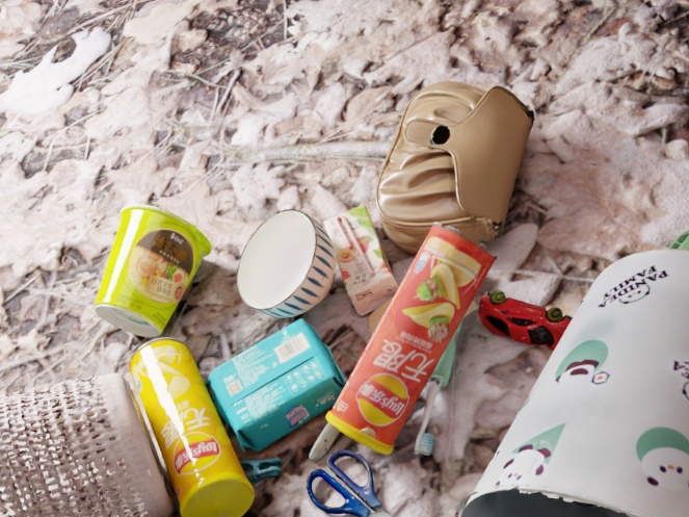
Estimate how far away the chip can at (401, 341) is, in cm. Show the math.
Edges: (440, 225), (315, 459)
Actual span across the view ≈ 25.2 cm
Span in the image = √((440 - 315)² + (459 - 225)²) = 265 px
Focal length ≈ 950 px
Depth = focal length · actual span / span in the image = 950 · 25.2 / 265 = 90.3 cm
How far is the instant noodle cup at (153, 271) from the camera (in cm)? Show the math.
Edges: (176, 214), (112, 325)
Actual span across the view ≈ 14.5 cm
Span in the image = √((176 - 112)² + (325 - 214)²) = 128 px
Depth = focal length · actual span / span in the image = 950 · 14.5 / 128 = 107.6 cm
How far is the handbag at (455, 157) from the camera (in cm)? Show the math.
Edges: (471, 85), (471, 241)
Actual span across the view ≈ 17.1 cm
Span in the image = 241 - 85 = 156 px
Depth = focal length · actual span / span in the image = 950 · 17.1 / 156 = 104.1 cm
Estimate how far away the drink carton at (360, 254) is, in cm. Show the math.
Edges: (339, 214), (378, 308)
Actual span across the view ≈ 11.2 cm
Span in the image = √((378 - 339)² + (308 - 214)²) = 102 px
Depth = focal length · actual span / span in the image = 950 · 11.2 / 102 = 104.3 cm
